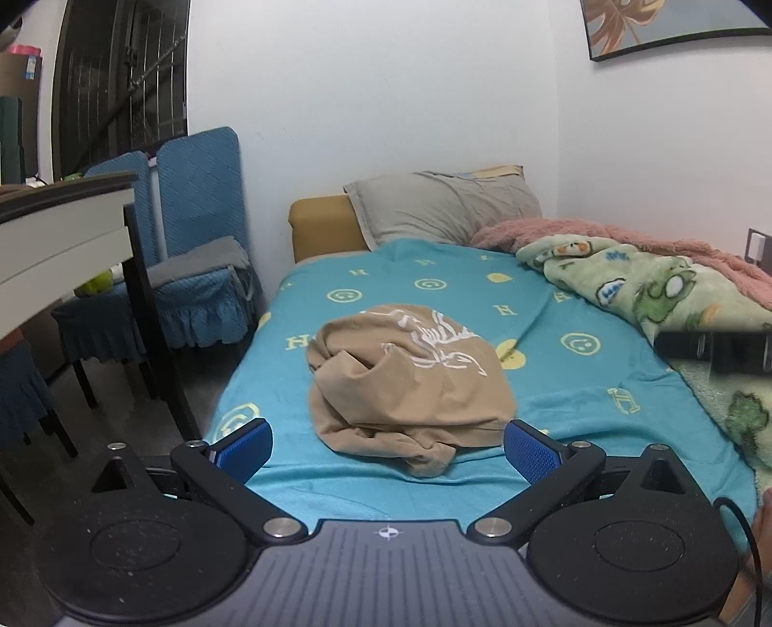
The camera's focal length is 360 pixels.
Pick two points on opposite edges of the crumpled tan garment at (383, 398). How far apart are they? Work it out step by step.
Real size ≈ 22.8 cm
Edge pixels: (312, 421), (500, 362)
Apparent size = √((500 − 312)² + (421 − 362)²) = 197 px
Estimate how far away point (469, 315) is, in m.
0.662
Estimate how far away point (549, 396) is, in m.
0.408
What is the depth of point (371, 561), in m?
0.052
